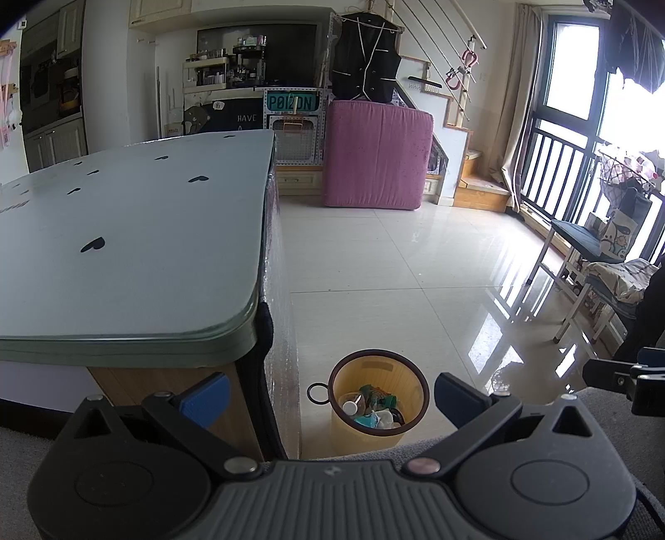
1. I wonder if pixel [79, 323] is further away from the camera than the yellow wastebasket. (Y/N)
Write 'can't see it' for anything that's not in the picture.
N
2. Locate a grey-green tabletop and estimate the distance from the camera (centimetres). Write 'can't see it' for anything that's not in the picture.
[136, 237], 23cm
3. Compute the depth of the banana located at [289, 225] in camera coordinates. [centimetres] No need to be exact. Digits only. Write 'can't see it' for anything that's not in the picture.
can't see it
